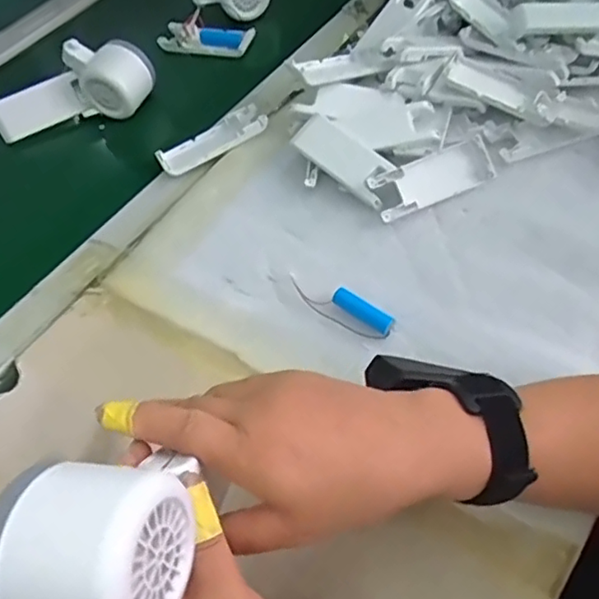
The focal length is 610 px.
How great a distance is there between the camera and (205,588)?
24.2 centimetres

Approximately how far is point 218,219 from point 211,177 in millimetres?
48

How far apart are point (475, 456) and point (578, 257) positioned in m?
0.257

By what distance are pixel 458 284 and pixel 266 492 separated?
0.267 m

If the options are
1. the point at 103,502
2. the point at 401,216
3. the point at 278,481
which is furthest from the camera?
the point at 401,216

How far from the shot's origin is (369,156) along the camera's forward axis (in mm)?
521

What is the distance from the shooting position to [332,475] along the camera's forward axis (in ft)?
0.873

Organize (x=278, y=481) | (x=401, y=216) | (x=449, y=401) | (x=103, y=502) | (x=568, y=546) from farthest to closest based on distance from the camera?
(x=401, y=216) > (x=568, y=546) > (x=449, y=401) > (x=278, y=481) > (x=103, y=502)

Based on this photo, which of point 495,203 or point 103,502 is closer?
point 103,502

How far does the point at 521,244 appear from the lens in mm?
488

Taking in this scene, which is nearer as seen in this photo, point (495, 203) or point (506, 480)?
point (506, 480)

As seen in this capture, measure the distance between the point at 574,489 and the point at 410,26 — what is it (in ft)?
1.490

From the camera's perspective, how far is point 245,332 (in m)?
0.468

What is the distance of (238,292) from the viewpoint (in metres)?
0.488

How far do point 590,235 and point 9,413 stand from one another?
46.7 cm

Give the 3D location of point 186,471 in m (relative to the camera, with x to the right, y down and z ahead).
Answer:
(-0.049, 0.074, 0.262)

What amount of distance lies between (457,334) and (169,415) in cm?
24.0

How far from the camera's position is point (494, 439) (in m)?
0.290

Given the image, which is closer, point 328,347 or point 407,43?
point 328,347

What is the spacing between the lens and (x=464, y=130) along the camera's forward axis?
54.0 cm

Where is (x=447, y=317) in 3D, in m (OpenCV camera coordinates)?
(0.111, 0.013, 0.453)

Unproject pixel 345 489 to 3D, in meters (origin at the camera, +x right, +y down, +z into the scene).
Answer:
(0.020, 0.084, 0.265)

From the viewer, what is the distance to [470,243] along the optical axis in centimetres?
48.9
